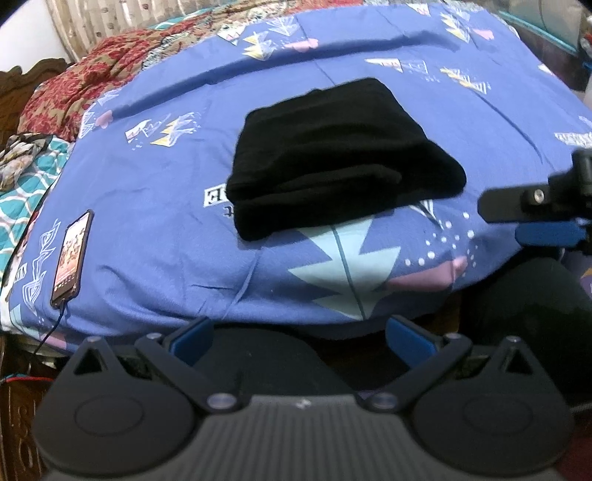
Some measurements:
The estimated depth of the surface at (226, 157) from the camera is 34.8 cm.
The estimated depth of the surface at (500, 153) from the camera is 27.6 cm.
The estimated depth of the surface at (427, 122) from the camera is 33.0 cm.
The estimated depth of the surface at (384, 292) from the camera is 24.8 cm.
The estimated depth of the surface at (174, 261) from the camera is 25.9 cm.
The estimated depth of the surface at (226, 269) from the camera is 24.6 cm.
